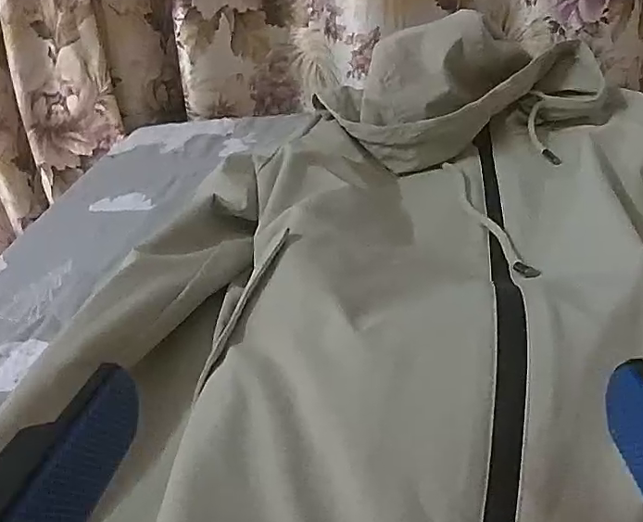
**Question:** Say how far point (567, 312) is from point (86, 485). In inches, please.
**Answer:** 8.0 in.

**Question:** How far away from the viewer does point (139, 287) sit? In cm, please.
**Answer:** 30.9 cm.

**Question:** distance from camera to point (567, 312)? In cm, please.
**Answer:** 23.0 cm.

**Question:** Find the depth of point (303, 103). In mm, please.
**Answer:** 749 mm.

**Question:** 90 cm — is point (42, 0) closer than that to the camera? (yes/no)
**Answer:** Yes.

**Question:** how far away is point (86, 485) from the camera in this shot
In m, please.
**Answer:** 0.091 m.

